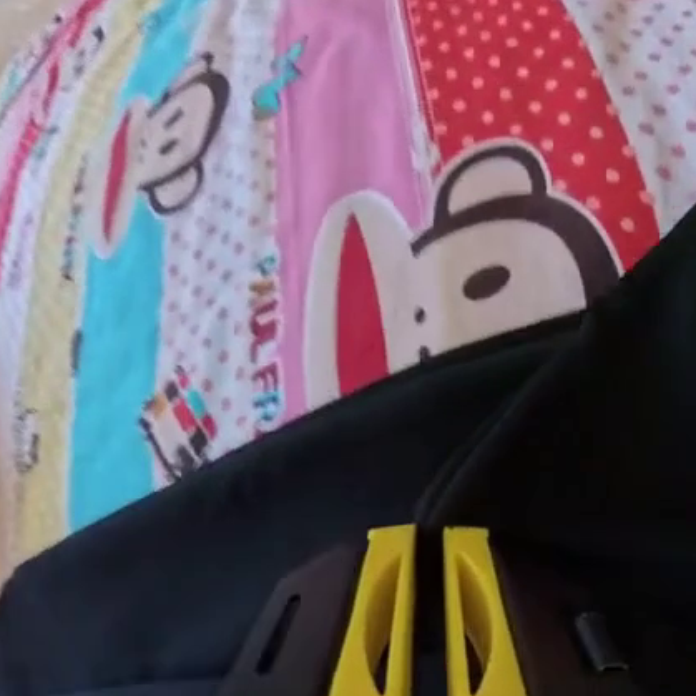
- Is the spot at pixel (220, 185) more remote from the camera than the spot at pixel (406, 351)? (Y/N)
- Y
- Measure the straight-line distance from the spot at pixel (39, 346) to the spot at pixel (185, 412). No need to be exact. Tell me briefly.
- 0.24 m
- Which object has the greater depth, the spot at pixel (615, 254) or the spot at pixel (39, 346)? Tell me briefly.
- The farther one is the spot at pixel (39, 346).
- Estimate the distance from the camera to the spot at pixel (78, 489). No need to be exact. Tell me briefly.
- 0.33 m.
